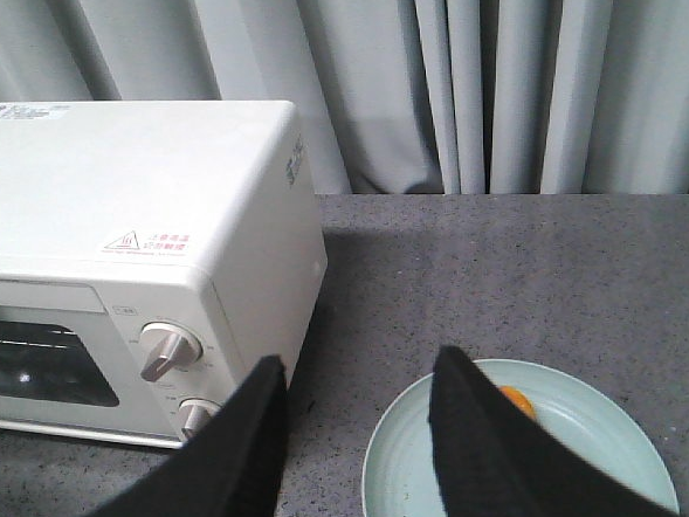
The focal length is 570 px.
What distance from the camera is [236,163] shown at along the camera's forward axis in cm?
39.0

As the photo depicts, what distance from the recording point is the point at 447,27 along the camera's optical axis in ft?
1.869

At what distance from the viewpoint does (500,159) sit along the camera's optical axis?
64.1 centimetres

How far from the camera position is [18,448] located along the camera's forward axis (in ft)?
1.579

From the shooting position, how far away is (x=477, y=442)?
0.083m

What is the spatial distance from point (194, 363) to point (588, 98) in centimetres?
46.5

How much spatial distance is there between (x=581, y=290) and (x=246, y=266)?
1.081 feet

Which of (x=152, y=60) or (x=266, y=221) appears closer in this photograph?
(x=266, y=221)

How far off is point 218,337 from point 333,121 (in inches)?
16.04

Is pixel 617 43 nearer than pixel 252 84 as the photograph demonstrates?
Yes

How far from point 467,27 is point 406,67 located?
0.259 feet

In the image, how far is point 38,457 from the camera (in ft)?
1.549

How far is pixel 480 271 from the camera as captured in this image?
0.565 meters

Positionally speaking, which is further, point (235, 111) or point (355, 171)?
point (355, 171)

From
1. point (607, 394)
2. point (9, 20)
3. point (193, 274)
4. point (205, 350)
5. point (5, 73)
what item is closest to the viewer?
point (193, 274)

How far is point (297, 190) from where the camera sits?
450mm

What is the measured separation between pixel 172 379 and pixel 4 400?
0.166 metres

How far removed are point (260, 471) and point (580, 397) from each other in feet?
1.280

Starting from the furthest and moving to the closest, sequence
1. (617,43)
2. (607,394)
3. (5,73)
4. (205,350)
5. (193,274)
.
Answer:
1. (5,73)
2. (617,43)
3. (607,394)
4. (205,350)
5. (193,274)

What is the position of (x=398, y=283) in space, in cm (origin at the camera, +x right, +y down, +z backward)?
(5.4, 2.5, -56.9)

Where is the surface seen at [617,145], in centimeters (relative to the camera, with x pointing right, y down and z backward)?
(30.5, -12.6, -63.3)

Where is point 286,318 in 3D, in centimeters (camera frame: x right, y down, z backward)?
(-4.4, 4.6, -43.9)

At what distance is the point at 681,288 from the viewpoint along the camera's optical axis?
51.4 centimetres
